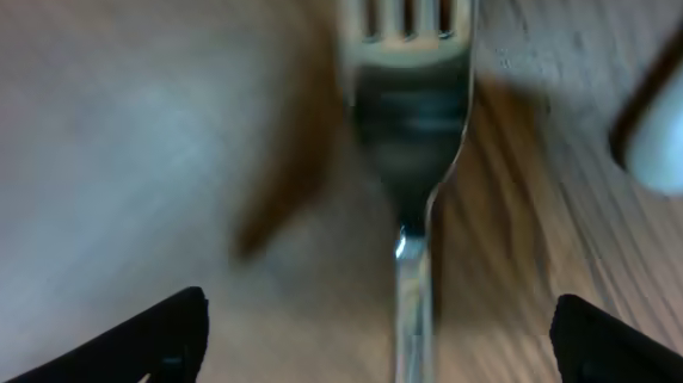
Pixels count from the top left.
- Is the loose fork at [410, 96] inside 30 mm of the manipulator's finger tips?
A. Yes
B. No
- B
